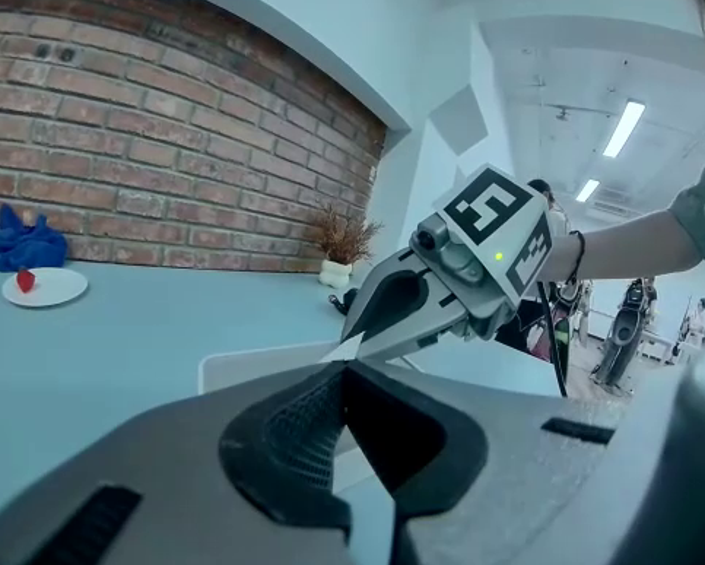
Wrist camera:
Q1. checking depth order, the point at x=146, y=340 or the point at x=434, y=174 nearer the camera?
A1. In this photo, of the point at x=146, y=340 and the point at x=434, y=174, the one closer to the camera is the point at x=146, y=340.

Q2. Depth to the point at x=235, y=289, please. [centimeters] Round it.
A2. In this image, the depth of the point at x=235, y=289 is roughly 47 cm.

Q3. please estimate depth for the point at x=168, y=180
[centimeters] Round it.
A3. The point at x=168, y=180 lies at roughly 38 cm from the camera.

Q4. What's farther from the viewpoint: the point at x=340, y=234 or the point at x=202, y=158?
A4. For the point at x=340, y=234 versus the point at x=202, y=158, the deeper object is the point at x=340, y=234.

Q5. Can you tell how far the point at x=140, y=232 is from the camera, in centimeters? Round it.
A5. The estimated depth of the point at x=140, y=232 from the camera is 38 cm.

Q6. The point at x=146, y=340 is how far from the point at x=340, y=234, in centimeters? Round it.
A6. As the crow flies, the point at x=340, y=234 to the point at x=146, y=340 is 53 cm.

